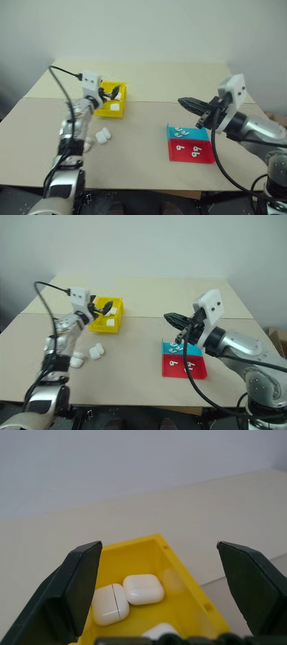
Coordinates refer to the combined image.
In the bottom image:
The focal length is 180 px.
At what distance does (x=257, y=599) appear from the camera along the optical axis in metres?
0.068

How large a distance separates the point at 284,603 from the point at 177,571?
0.116m

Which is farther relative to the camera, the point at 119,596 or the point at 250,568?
the point at 119,596

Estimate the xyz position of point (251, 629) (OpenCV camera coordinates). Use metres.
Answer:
(0.044, 0.037, 0.071)

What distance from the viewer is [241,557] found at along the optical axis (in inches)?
3.12

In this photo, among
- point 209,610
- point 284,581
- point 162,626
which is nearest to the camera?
point 284,581

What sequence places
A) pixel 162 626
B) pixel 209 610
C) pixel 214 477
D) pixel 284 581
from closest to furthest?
pixel 284 581, pixel 209 610, pixel 162 626, pixel 214 477

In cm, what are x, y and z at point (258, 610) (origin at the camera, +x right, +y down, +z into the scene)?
(4.5, 2.8, 6.8)

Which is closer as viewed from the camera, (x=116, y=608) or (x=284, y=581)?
(x=284, y=581)

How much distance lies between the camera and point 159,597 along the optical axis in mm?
210

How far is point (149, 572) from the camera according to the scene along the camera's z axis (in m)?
0.241

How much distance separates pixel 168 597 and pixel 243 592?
0.468 ft

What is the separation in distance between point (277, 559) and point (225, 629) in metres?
0.222

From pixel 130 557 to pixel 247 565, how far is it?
164 millimetres

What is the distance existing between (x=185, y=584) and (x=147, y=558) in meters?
0.079

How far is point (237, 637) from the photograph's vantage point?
0.050 meters

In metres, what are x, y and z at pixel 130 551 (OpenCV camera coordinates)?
(-0.017, 0.016, 0.223)

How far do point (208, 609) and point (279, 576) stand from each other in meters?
0.083

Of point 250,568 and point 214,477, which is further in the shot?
point 214,477

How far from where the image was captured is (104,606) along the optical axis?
0.200m

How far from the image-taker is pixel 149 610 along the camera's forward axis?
0.696ft

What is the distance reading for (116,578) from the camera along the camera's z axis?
9.18 inches

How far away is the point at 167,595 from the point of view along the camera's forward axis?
8.44 inches
